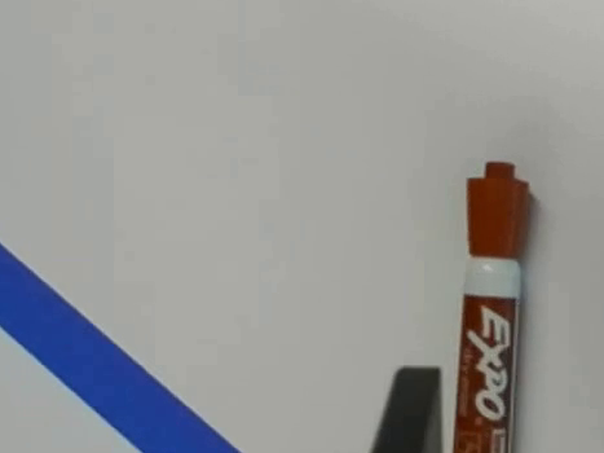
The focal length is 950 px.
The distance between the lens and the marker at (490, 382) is 11 inches.
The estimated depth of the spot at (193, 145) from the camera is 13 inches.
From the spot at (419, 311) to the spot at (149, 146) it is 4 inches.
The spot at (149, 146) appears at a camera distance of 14 inches.
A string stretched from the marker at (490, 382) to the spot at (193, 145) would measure 5 inches.
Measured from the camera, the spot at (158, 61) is 13 inches away.
